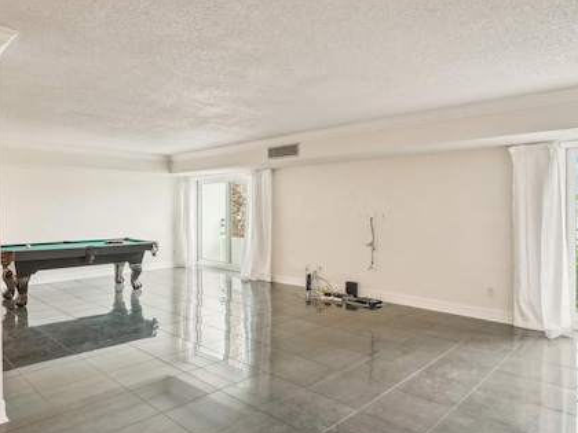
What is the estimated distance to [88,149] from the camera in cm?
836

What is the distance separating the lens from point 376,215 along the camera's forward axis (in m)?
6.51

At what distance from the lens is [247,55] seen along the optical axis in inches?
129

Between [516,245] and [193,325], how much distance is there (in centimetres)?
409

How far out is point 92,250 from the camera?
6.38m

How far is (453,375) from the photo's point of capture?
356 centimetres

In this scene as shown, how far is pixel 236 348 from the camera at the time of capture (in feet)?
14.2

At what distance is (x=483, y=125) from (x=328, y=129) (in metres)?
2.22

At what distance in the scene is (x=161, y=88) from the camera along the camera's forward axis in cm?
425

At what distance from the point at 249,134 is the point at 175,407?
451 cm

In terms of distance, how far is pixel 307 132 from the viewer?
6.39 metres

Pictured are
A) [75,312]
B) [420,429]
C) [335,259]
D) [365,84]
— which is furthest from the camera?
[335,259]

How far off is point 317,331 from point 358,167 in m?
2.99

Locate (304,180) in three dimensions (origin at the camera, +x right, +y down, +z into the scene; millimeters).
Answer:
(305, -668, 7656)

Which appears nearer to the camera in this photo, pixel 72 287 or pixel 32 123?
pixel 32 123

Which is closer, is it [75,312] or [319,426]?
[319,426]

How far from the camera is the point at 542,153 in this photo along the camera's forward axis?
4737mm

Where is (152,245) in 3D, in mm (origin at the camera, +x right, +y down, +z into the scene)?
(-2368, 498, 7293)

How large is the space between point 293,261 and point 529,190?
429 cm

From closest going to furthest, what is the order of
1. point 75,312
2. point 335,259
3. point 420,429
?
point 420,429, point 75,312, point 335,259

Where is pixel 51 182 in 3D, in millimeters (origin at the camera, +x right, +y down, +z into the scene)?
(-4618, -677, 8255)

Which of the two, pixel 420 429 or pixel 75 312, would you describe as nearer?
pixel 420 429

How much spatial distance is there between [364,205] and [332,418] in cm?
423
